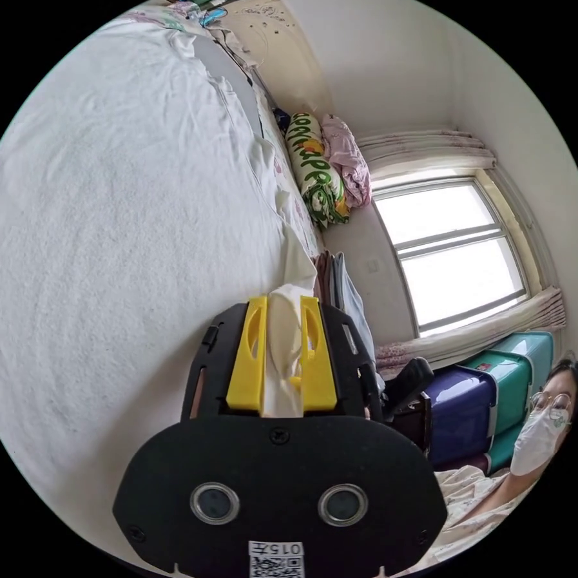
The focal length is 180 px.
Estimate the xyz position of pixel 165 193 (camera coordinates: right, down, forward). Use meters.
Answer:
(-0.111, -0.087, 0.128)

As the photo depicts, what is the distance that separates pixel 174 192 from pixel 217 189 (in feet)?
0.257

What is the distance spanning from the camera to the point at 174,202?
0.138 m

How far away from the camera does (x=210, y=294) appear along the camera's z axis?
16.4 centimetres

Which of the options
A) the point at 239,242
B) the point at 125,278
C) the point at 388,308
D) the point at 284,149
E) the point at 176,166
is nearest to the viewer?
the point at 125,278

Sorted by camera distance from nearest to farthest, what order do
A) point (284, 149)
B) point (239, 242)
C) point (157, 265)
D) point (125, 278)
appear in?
1. point (125, 278)
2. point (157, 265)
3. point (239, 242)
4. point (284, 149)

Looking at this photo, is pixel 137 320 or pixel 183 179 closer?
pixel 137 320

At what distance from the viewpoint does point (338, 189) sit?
1.681 metres

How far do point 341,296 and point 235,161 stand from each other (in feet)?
2.259

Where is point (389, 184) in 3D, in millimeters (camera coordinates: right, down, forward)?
(1559, -1622, 2289)

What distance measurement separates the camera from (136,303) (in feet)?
0.309

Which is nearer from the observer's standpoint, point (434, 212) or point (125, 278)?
point (125, 278)

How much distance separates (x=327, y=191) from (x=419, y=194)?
6.279 feet

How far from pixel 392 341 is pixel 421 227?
1741 millimetres

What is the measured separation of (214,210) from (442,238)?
9.748 ft

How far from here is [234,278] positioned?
0.206 metres

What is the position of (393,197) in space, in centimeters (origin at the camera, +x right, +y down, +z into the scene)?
(168.5, -148.1, 243.0)

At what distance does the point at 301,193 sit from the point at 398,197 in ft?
6.247

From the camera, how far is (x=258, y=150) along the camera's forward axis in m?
0.403

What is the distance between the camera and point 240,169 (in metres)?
0.279

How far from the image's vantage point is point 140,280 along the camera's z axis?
100 mm

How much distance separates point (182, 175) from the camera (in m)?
0.148

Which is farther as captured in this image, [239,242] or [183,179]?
[239,242]
